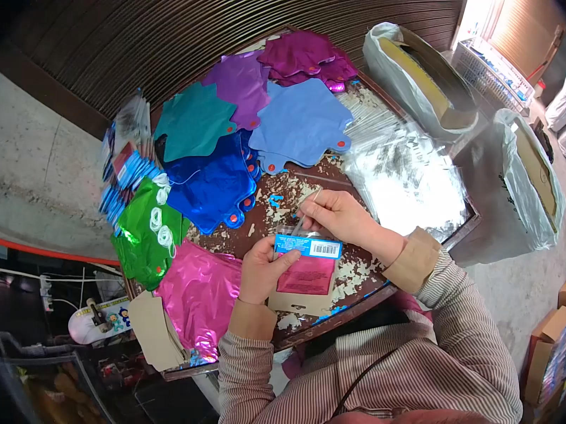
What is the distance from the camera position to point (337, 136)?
42.4cm

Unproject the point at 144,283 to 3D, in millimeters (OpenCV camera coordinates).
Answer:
(-367, 188, 471)

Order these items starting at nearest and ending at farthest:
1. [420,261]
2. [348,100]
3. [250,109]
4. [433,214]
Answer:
[420,261]
[433,214]
[348,100]
[250,109]

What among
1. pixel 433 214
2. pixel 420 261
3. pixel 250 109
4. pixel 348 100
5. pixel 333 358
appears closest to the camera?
pixel 420 261

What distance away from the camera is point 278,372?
475 millimetres

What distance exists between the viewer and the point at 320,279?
0.367 m

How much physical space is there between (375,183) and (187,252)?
0.424 m

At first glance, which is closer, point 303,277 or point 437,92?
point 303,277

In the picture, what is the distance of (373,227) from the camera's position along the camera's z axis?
296 mm

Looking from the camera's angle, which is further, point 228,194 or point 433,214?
point 228,194

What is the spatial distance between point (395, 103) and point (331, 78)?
17.3cm

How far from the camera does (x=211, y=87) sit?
1.874 feet

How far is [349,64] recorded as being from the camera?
0.472 m

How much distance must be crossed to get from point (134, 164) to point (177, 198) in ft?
0.607

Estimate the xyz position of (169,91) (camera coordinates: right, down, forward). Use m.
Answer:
(-0.428, -0.451, 0.648)

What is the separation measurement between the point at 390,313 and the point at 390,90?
71.8cm

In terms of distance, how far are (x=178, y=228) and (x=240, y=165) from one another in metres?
0.215

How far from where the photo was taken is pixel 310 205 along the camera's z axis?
33.0cm

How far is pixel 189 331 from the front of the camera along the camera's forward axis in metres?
0.400

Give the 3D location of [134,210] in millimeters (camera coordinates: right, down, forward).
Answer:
(-409, -4, 498)

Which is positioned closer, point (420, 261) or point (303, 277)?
point (420, 261)

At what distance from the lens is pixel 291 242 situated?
361mm

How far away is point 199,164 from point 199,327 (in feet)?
1.234
